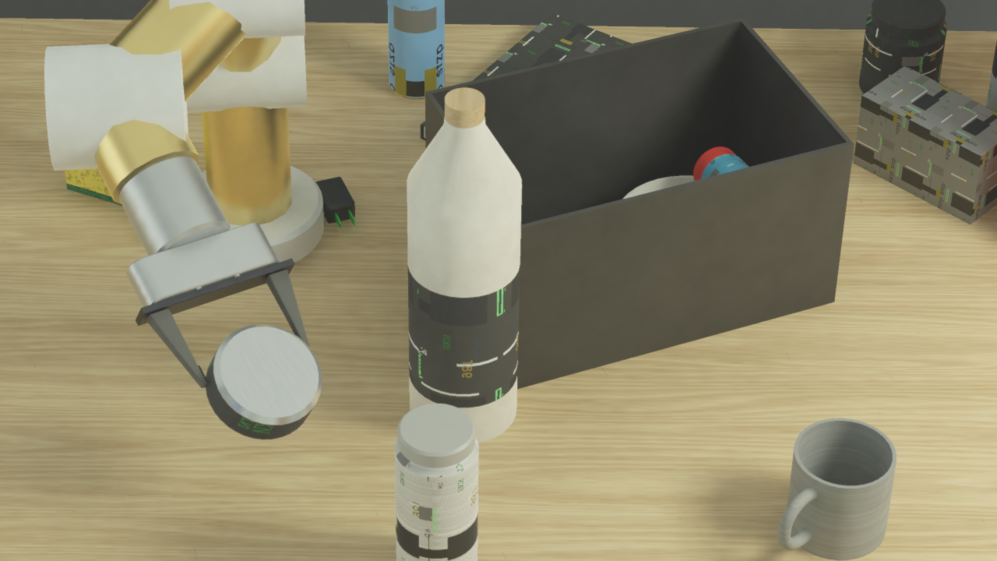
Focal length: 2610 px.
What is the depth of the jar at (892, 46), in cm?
241.4
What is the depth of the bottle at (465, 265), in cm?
202.2
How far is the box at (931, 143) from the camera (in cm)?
234.9
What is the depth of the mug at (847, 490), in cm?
197.7
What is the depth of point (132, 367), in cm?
217.6
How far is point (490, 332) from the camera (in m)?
2.040
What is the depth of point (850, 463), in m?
2.049
